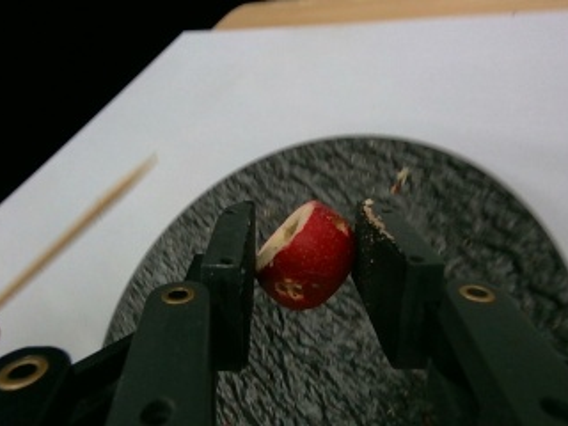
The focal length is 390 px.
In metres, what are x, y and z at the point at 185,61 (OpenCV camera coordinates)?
(-0.120, -0.185, 0.467)

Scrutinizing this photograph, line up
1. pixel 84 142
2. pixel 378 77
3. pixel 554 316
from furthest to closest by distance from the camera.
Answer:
pixel 84 142
pixel 378 77
pixel 554 316

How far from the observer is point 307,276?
0.309 feet

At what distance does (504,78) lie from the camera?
226 mm

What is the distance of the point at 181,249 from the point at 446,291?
0.589 ft

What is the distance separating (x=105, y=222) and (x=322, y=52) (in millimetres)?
235

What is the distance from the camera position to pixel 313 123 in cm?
28.0

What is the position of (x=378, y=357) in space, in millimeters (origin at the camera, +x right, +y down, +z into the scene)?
(37, 57, 151)

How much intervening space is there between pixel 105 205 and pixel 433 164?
0.275m

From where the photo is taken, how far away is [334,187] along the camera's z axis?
0.684 feet

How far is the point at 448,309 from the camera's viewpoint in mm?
66

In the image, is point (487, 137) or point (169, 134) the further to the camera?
point (169, 134)

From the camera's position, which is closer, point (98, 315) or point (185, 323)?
point (185, 323)

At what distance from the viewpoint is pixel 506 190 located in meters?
0.156

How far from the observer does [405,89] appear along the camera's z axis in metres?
0.259

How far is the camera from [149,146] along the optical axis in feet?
1.211

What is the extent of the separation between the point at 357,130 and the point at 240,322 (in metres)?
0.202

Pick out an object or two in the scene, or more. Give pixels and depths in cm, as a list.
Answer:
- black plate [473,213]: 16.0 cm
